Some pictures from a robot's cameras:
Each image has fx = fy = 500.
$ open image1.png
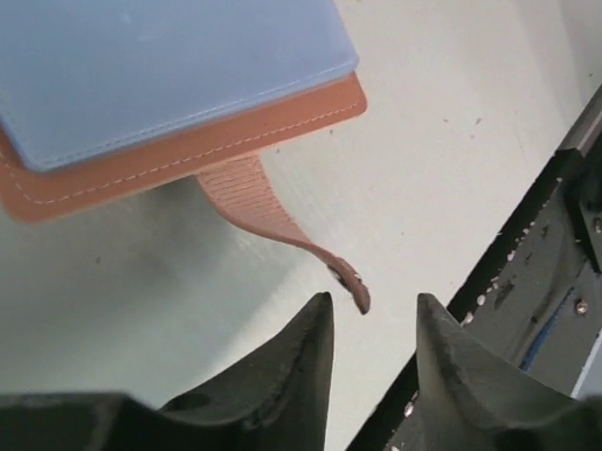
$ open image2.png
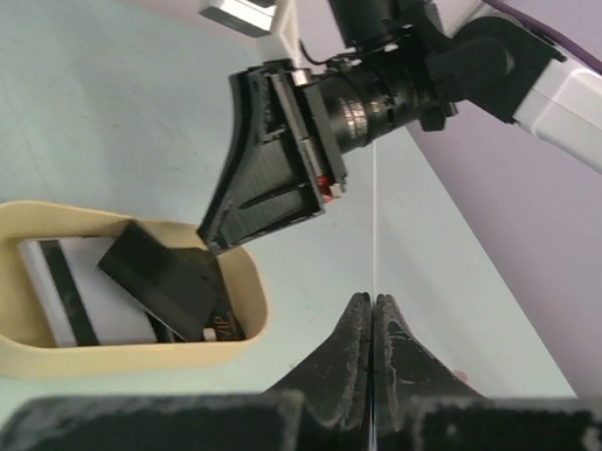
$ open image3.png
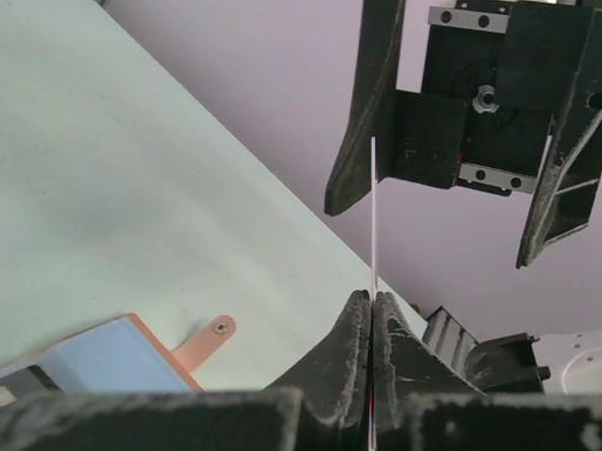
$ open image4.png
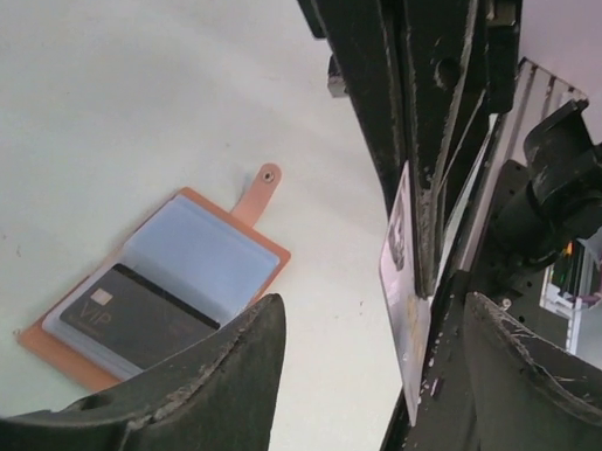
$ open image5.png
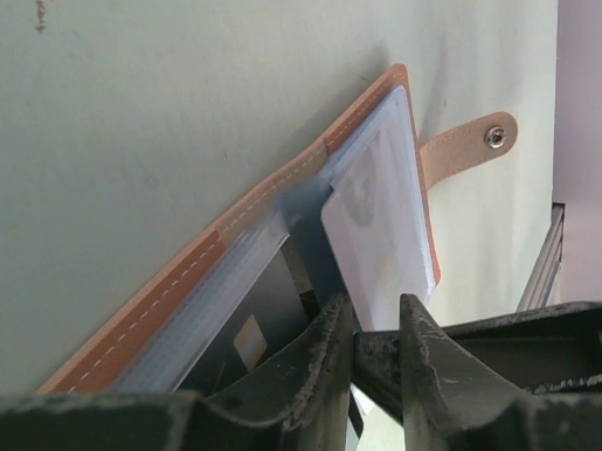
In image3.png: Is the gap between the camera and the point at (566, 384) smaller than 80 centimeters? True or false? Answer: True.
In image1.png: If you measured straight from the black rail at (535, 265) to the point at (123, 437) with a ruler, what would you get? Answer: Just about 27 centimeters.
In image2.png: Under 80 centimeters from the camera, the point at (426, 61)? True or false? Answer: True.
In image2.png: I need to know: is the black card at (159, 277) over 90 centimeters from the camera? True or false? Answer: False.
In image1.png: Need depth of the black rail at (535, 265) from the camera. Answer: Maybe 27 centimeters.
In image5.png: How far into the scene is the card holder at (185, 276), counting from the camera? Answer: That's 11 centimeters.
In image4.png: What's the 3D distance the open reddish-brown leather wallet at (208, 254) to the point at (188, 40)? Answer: ~25 centimeters
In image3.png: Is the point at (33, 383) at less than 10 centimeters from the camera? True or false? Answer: False.
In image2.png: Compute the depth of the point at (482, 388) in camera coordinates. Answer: It's 58 centimeters away.
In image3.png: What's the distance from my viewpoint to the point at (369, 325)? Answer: Roughly 11 centimeters.
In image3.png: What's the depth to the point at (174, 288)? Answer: The depth is 45 centimeters.
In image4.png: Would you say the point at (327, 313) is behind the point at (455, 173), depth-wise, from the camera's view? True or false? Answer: True.
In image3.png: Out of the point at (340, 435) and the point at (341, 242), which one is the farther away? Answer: That would be the point at (341, 242).
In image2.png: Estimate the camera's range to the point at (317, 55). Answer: The camera is 80 centimeters from the point at (317, 55).
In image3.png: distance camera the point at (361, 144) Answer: It's about 24 centimeters away.
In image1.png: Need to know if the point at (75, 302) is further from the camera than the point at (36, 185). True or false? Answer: True.
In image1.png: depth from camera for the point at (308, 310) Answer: 13 centimeters or so.
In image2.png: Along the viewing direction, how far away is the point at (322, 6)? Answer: 72 centimeters.
